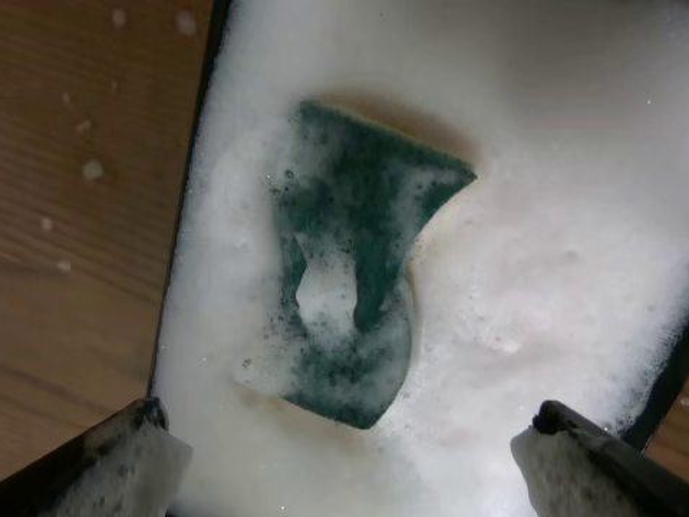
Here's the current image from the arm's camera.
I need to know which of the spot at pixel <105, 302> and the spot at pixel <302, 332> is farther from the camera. spot at pixel <105, 302>
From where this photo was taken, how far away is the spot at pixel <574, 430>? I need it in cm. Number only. 7.9
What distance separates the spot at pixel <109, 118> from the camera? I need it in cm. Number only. 20.5
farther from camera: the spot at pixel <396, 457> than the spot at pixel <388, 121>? Yes
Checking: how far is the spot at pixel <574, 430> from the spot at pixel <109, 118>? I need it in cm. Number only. 21.1
